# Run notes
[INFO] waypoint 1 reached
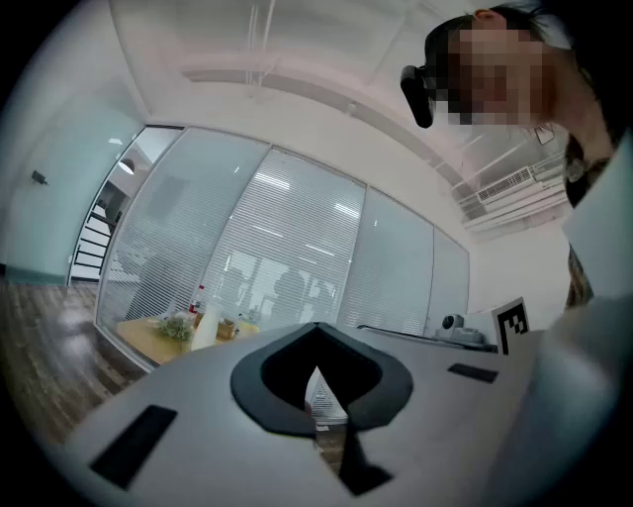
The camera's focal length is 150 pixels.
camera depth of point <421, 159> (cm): 206.9
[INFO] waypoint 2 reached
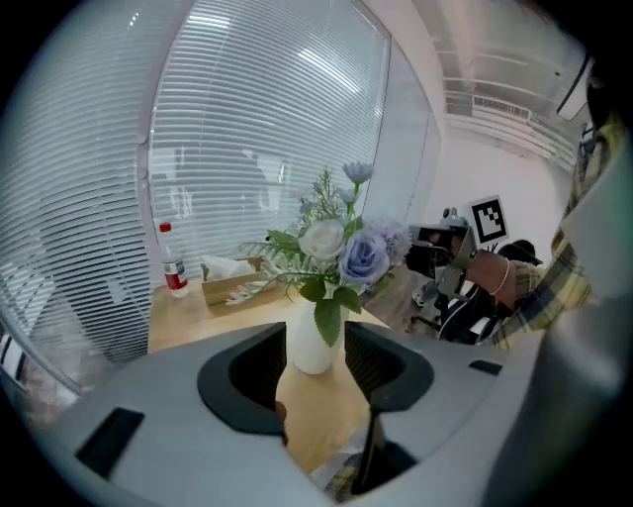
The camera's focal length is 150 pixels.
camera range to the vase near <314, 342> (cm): 22.7
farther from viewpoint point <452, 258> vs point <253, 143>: point <253, 143>
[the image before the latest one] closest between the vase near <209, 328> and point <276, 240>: vase near <209, 328>
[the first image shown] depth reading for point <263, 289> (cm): 104.9
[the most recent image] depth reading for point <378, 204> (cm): 109.1
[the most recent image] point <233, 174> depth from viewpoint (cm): 42.5
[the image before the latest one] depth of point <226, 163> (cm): 118.5
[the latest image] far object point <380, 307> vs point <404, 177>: point <380, 307>
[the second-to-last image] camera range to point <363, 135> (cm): 176.0
